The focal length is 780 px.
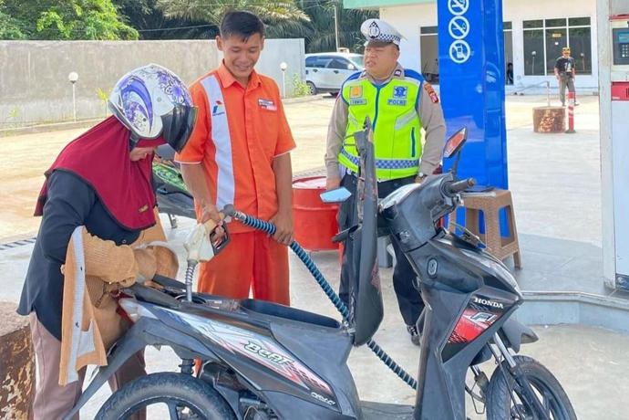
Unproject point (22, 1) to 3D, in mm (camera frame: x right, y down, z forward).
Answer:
(-9524, -6790, 25500)

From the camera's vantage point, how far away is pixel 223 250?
3.42 metres

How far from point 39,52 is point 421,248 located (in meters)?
17.4

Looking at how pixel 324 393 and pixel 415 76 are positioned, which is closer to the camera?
pixel 324 393

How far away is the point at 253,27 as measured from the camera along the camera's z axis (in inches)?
131

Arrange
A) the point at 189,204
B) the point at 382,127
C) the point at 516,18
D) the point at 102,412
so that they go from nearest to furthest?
the point at 102,412
the point at 382,127
the point at 189,204
the point at 516,18

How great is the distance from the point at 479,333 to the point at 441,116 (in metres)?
1.92

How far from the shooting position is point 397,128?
4344 mm

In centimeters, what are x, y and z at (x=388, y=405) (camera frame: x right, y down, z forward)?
(29, 77, 307)

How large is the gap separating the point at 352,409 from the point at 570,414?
0.84 metres

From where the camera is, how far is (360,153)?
269 cm

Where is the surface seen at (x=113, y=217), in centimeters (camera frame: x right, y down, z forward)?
(-68, 3, 265)

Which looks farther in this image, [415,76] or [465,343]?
[415,76]

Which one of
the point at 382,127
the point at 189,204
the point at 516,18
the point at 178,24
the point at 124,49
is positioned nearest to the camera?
the point at 382,127

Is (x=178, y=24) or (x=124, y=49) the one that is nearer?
(x=124, y=49)

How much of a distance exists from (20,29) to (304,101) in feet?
30.8

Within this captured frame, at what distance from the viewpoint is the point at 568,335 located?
4.54 metres

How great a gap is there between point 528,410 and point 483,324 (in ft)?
1.19

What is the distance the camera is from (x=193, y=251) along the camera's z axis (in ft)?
8.67

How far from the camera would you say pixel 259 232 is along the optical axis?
11.3ft

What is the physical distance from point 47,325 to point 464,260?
145 cm

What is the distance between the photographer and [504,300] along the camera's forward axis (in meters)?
2.73

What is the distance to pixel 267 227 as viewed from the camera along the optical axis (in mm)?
3086
